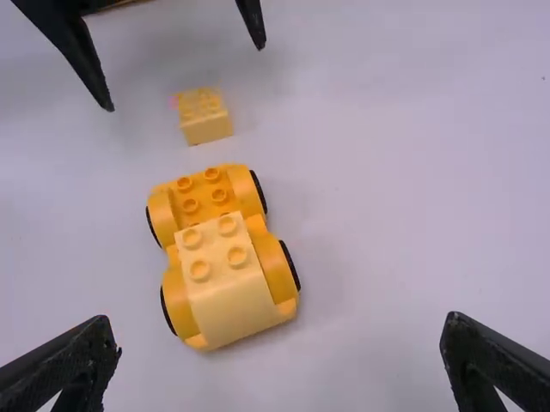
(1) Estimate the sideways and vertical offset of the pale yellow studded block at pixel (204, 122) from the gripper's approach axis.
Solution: 48 mm to the left; 28 mm up
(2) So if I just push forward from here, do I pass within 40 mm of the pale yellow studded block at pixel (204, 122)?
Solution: no
